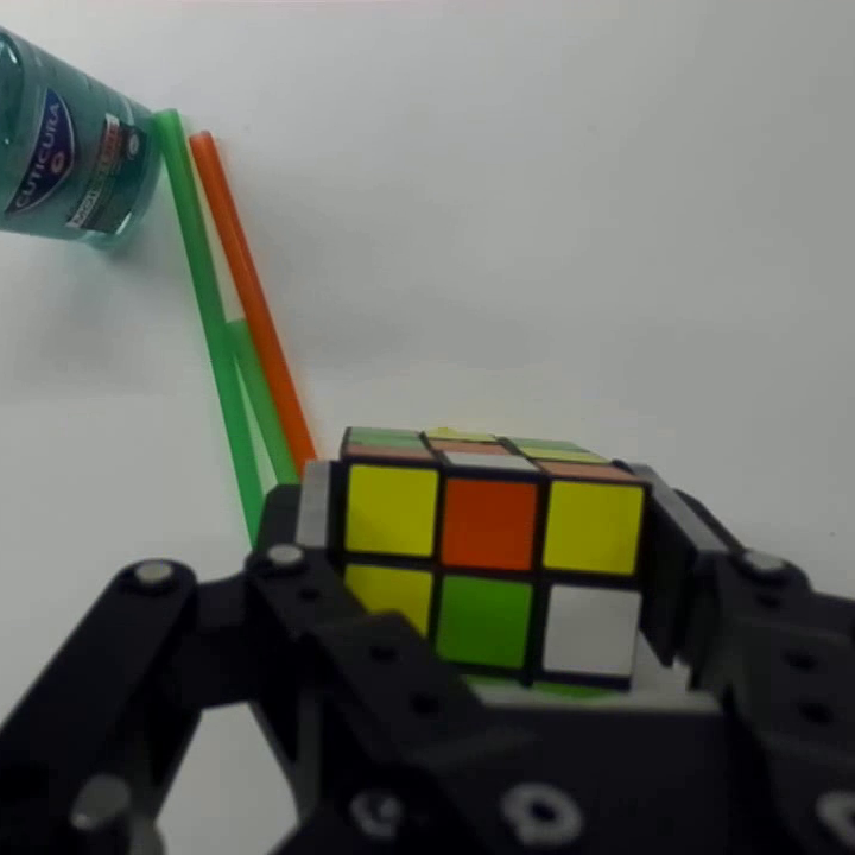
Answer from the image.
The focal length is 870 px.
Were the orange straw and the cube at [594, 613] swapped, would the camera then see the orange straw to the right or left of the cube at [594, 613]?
right
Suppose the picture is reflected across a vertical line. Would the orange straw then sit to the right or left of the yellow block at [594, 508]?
right
